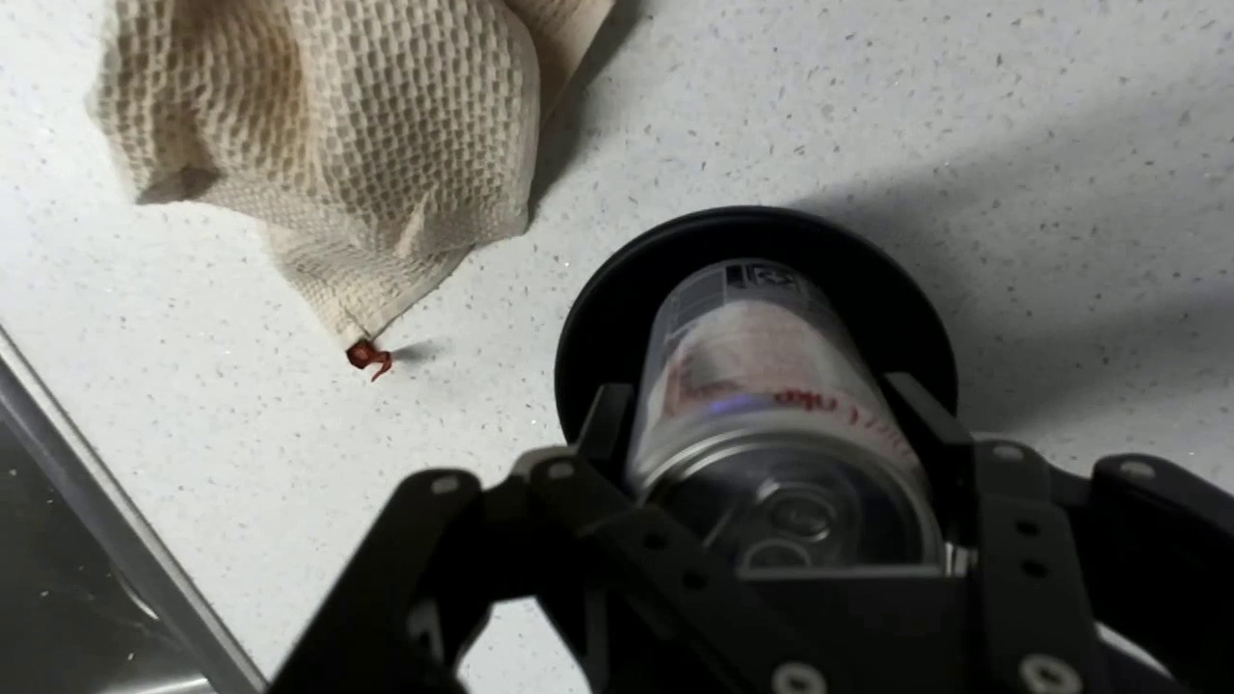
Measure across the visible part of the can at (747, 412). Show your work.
Actual span ≈ 4.9 cm
Edge pixels: (635, 416), (889, 409)
Span in pixels = √((889 - 635)² + (416 - 409)²) = 254 px
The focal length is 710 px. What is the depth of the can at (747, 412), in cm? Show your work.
Depth = focal length × actual span / span in pixels = 710 × 4.9 / 254 = 13.7 cm
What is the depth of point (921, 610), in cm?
9.1
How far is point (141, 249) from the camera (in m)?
0.32
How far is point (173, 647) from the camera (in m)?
0.43
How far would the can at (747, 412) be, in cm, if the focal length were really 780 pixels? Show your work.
Depth = focal length × actual span / span in pixels = 780 × 4.9 / 254 = 15.0 cm
